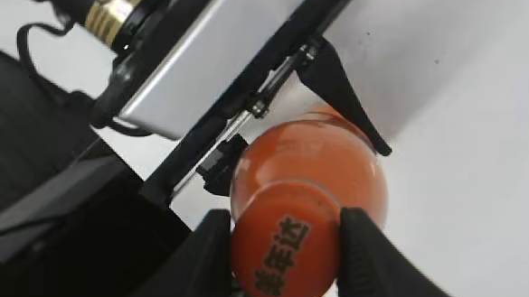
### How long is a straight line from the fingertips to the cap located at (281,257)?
About 9 millimeters straight-line.

